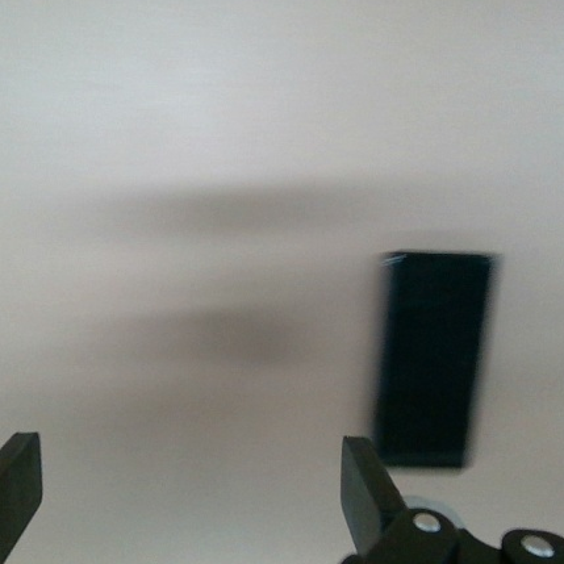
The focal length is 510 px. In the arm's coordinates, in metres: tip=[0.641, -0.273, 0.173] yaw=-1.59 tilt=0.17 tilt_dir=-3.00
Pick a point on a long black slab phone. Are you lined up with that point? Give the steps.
Long black slab phone: pixel (434, 359)
Spot straight below the gripper: (201, 284)
Error right in the image ≈ 0.156 m
Error up in the image ≈ -0.057 m
Image right, in the arm's axes = (cos(yaw), sin(yaw)) = (cos(-1.59), sin(-1.59)) = (-0.019, -1.000)
Image up, in the arm's axes = (-sin(yaw), cos(yaw)) = (1.000, -0.019)
Move = error right · image right + error up · image up = 0.156 · (-0.019, -1.000) + (-0.057) · (1.000, -0.019) = (-0.060, -0.155) m
New position = tip + move = (0.641, -0.273) + (-0.060, -0.155) = (0.581, -0.428) m
Distance to move = √((-0.060)² + (-0.155)²) = 0.166 m
Lined up (within 0.02 m)? 0.166 ≥ 0.02, so no
